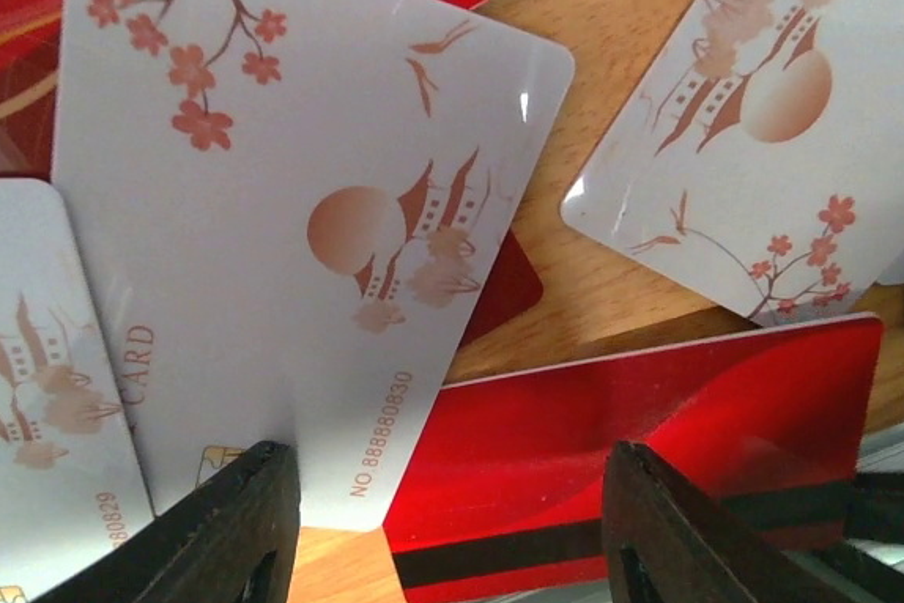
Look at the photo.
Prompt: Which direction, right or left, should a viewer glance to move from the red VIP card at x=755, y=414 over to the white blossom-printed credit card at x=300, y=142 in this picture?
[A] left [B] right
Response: A

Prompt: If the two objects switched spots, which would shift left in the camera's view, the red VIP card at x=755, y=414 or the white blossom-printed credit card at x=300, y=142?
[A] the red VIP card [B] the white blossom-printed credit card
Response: A

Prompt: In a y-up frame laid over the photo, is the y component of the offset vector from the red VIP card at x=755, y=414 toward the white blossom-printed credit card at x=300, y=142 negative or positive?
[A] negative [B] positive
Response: B

